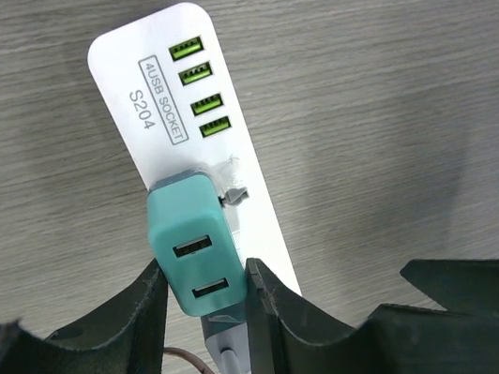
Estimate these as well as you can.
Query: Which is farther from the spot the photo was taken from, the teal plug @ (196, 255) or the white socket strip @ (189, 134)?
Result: white socket strip
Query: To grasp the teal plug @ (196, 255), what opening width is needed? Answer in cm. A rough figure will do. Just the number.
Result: 3
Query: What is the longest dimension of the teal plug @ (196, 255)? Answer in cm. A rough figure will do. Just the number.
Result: 5
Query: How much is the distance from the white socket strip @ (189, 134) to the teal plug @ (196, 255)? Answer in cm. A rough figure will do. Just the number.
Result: 5
